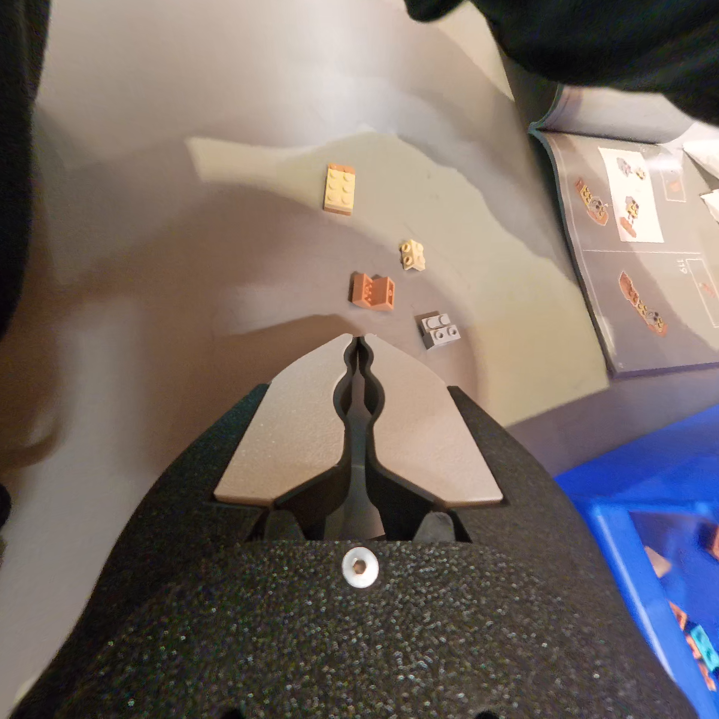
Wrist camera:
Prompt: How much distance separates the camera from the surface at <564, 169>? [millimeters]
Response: 211mm

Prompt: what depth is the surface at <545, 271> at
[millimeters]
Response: 197mm

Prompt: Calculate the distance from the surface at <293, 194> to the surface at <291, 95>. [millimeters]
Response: 75mm

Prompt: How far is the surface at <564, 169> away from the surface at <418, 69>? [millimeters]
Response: 129mm

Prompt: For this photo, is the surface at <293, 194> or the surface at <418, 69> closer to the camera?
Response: the surface at <293, 194>

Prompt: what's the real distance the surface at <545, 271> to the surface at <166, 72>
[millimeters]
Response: 258mm

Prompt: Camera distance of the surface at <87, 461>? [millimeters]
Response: 119mm

